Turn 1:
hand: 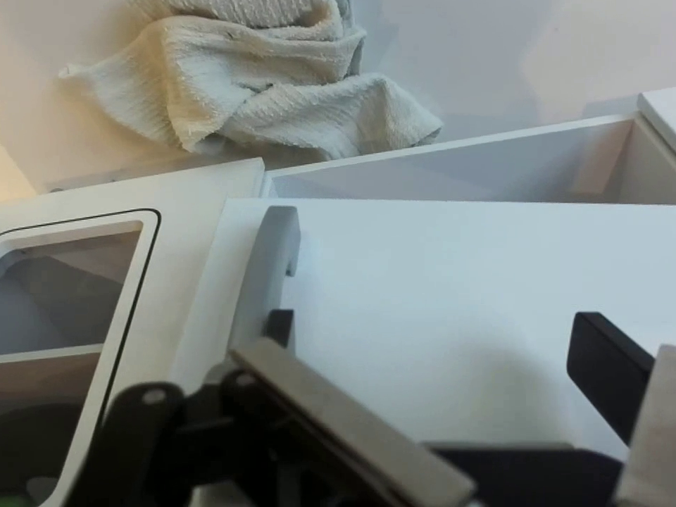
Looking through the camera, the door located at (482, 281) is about 0.21 meters away.
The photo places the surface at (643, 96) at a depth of 0.32 meters.
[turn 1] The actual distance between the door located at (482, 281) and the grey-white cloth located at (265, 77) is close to 0.22 meters.
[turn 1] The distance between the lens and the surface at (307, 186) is 0.36 meters.
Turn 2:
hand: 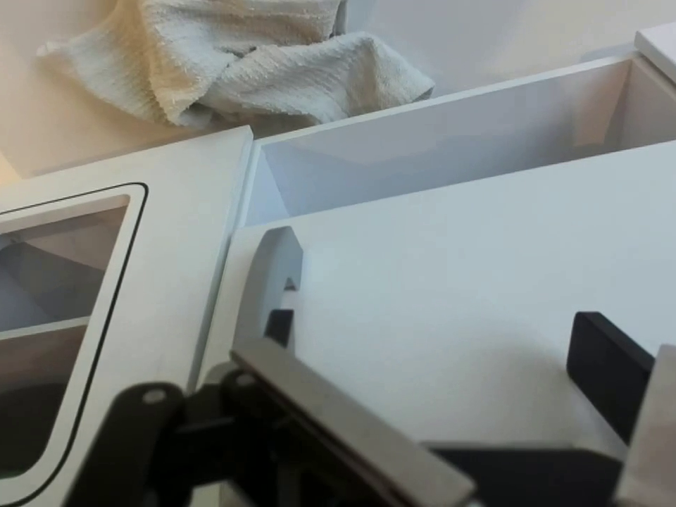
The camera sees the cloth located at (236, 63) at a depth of 0.33 meters.
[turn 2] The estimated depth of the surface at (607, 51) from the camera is 0.38 meters.
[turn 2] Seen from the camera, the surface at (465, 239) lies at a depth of 0.23 meters.
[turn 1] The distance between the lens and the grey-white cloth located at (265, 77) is 0.35 meters.
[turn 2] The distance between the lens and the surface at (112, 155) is 0.43 meters.
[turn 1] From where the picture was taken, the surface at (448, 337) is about 0.19 meters away.
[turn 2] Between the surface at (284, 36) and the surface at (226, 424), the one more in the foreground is the surface at (226, 424).
